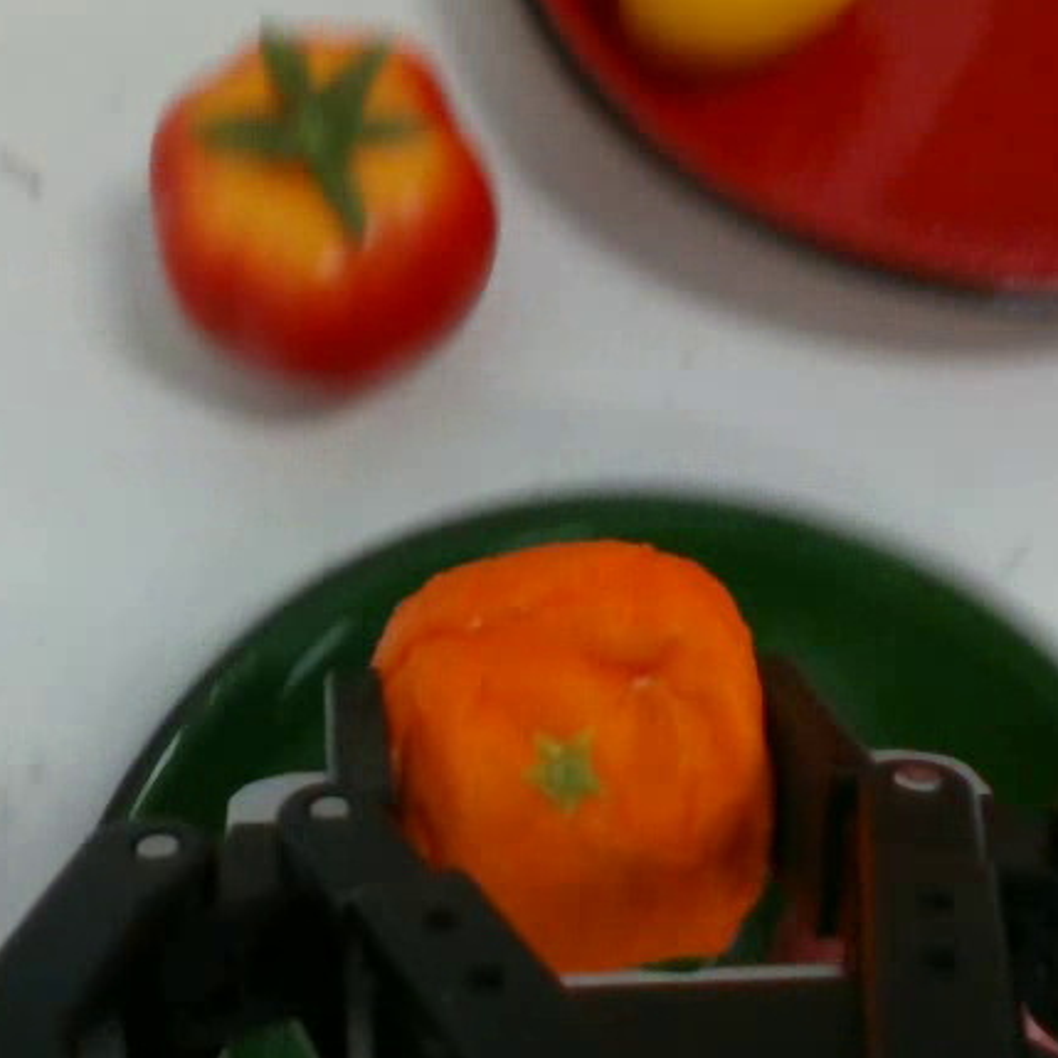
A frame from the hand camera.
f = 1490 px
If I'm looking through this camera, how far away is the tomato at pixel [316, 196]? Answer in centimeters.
28.6 cm

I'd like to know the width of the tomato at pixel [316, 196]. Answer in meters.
0.064 m

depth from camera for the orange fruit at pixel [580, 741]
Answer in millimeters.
167 mm

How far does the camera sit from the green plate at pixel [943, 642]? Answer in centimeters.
28.0 cm

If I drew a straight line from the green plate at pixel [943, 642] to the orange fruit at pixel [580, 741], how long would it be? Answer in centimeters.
14.2 cm

